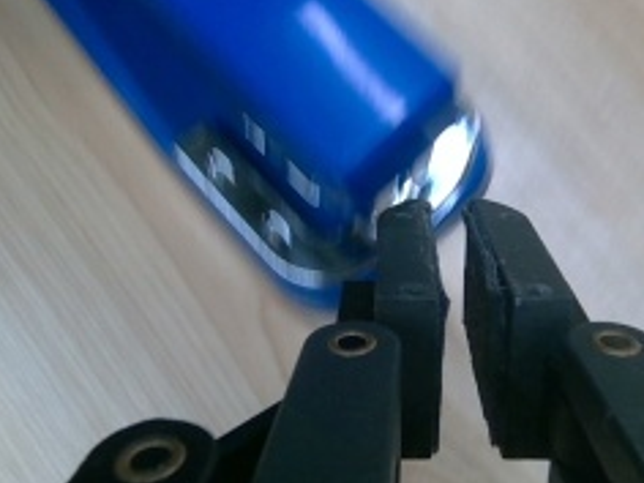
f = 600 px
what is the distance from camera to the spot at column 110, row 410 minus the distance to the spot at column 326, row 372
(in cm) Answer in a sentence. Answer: The spot at column 110, row 410 is 7.1 cm farther back.
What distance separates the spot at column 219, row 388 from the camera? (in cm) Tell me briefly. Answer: 13.3 cm or so.
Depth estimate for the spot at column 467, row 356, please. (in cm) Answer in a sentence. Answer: I'd say 12.1 cm.
